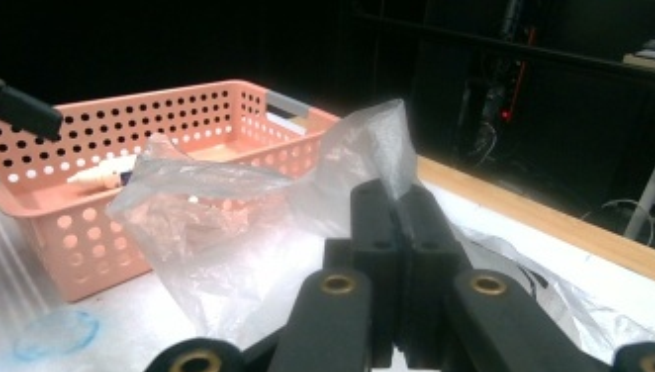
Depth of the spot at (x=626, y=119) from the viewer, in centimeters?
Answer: 149.8 cm
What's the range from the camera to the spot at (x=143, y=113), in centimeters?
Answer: 50.0 cm
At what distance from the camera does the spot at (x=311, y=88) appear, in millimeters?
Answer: 1620 mm
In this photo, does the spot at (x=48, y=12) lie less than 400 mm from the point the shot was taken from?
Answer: nope
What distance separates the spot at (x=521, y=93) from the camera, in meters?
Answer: 1.895 m
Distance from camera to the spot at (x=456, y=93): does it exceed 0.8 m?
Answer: yep
